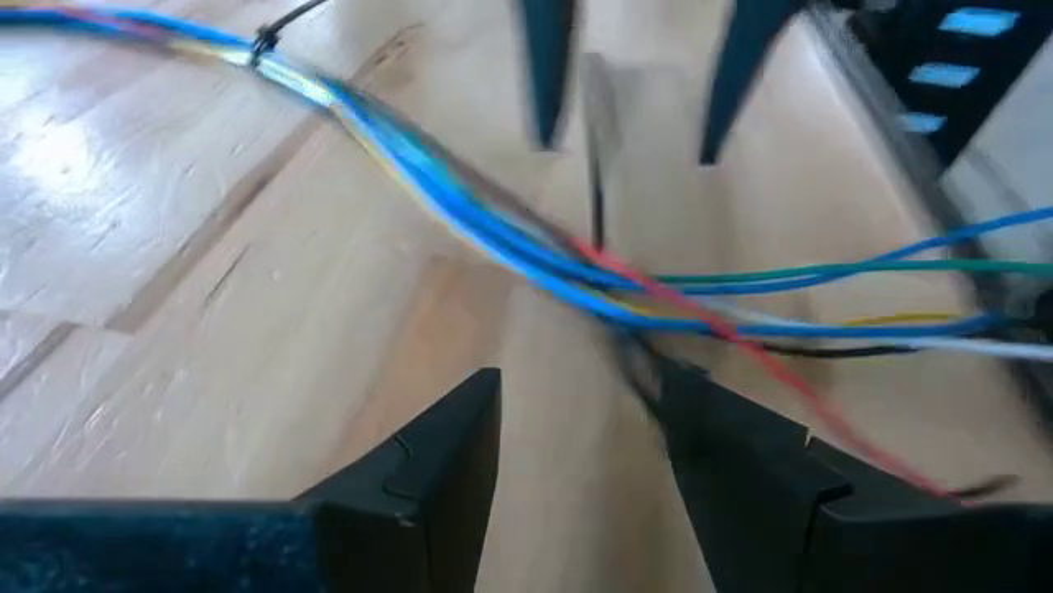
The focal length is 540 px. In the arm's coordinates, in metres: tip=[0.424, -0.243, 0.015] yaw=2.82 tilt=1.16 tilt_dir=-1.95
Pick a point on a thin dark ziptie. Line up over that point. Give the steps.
Thin dark ziptie: at (596, 182)
Spot straight below the gripper: (566, 442)
Gap right in the image ≈ 0.016 m
Gap up in the image ≈ 0.105 m
Image right, in the arm's axes = (cos(yaw), sin(yaw)) = (cos(2.82), sin(2.82)) = (-0.949, 0.316)
Image up, in the arm's axes = (-sin(yaw), cos(yaw)) = (-0.316, -0.949)
Move = gap right * image right + gap up * image up = 0.016 * (-0.949, 0.316) + 0.105 * (-0.316, -0.949) = (-0.048, -0.095) m
Target = tip + move = (0.424, -0.243) + (-0.048, -0.095) = (0.376, -0.338) m
Length of the move = sqrt((-0.048)^2 + (-0.095)^2) = 0.106 m
Lined up before moving (within 0.02 m)? 0.106 >= 0.02, so no
